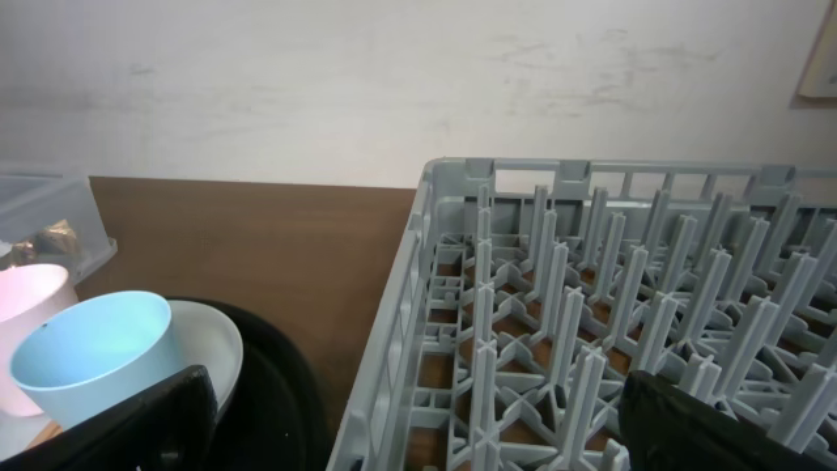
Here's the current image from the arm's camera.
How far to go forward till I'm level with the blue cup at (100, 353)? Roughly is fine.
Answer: 14 cm
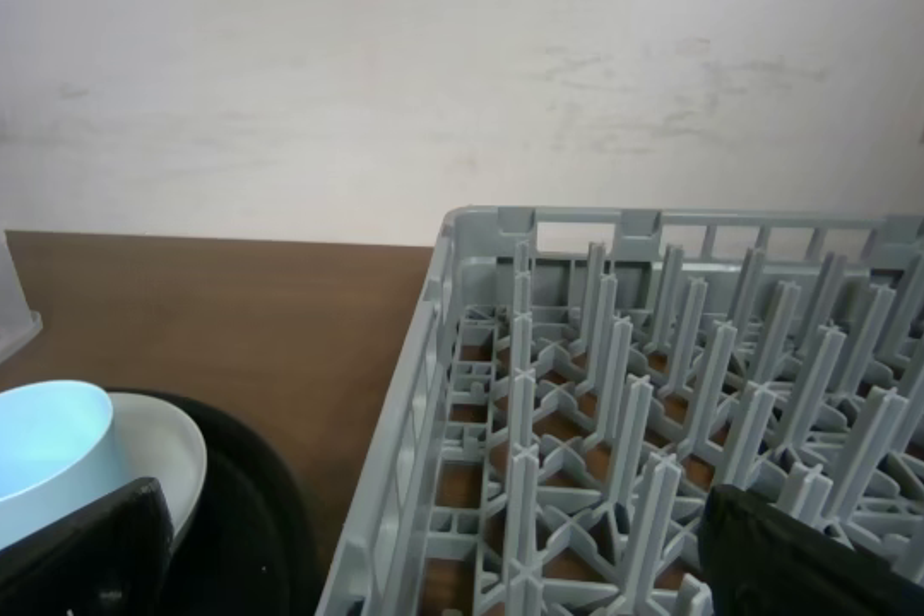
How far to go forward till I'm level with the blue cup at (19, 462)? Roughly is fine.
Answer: 14 cm
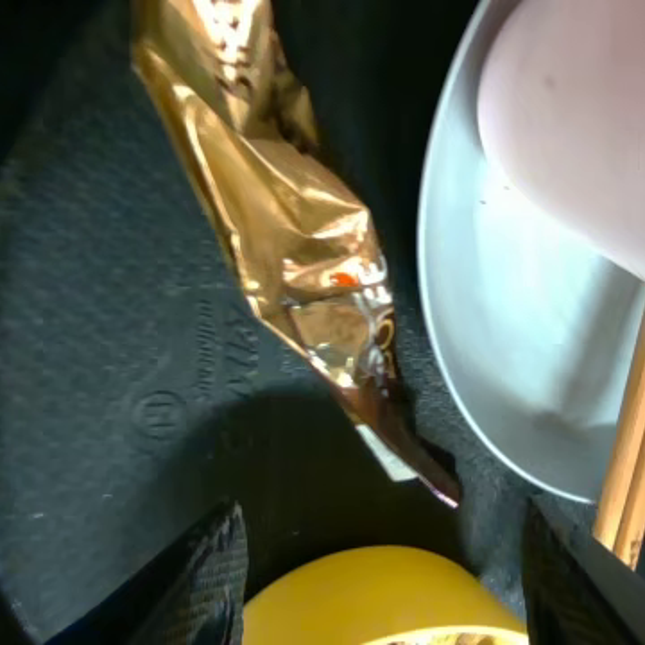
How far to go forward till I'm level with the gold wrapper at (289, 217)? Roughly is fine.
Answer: 5 cm
